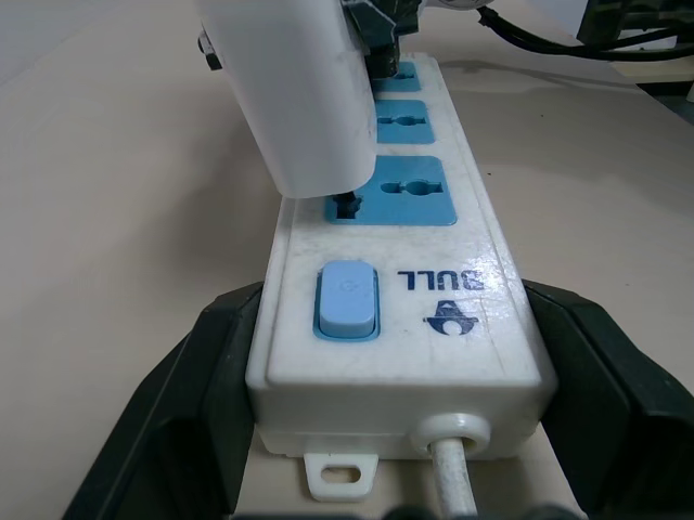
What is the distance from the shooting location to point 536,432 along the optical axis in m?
0.098

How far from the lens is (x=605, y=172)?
7.05 inches

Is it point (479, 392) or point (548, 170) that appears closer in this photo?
point (479, 392)

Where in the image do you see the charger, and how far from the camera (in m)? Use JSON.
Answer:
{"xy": [298, 98], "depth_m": 0.073}

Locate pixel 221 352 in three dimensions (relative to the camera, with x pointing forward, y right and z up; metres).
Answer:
(0.069, -0.020, -0.015)

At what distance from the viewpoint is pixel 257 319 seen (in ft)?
0.281

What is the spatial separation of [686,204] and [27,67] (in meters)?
0.356

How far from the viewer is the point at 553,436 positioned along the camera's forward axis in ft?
0.254

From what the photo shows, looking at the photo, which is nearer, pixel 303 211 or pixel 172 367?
pixel 172 367

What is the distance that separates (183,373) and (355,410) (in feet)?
0.103

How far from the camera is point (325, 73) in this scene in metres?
0.071

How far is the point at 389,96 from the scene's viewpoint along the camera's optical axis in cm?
15.6

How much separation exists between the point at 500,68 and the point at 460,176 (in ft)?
0.576

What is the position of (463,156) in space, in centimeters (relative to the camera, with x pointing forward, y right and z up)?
(12.7, 3.5, 3.2)

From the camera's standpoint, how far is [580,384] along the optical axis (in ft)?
0.227

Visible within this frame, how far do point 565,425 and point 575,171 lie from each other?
0.138 metres

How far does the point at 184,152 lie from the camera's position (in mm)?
191
